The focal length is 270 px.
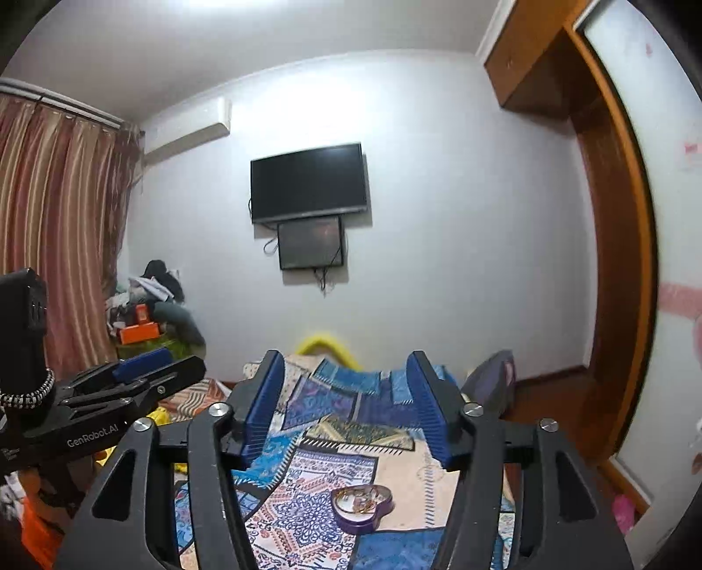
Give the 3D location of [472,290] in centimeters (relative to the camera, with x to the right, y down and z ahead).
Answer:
(81.2, -0.1, 155.5)

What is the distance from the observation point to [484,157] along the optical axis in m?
1.455

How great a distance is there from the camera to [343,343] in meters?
1.690

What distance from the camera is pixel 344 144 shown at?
4.916 ft

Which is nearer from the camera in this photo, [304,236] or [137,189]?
[304,236]

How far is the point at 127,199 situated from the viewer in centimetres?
175.9

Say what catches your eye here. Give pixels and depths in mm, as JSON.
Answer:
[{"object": "bed", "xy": [403, 473], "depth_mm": 419}, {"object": "purple heart box", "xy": [362, 508], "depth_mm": 322}]

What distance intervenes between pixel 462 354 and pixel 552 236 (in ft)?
3.439

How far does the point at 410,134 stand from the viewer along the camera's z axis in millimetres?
1505

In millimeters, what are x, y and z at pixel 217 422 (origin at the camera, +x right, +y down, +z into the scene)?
(-40, 42, 73)

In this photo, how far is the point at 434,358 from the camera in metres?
1.627

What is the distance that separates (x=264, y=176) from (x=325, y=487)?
1667 mm

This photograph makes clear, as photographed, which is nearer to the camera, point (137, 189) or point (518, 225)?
point (518, 225)

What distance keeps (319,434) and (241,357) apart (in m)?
1.427

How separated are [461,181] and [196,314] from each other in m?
2.052

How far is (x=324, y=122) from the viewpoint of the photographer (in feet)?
5.137

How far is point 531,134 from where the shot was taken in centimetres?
137.5

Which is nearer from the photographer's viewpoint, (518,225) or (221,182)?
(518,225)
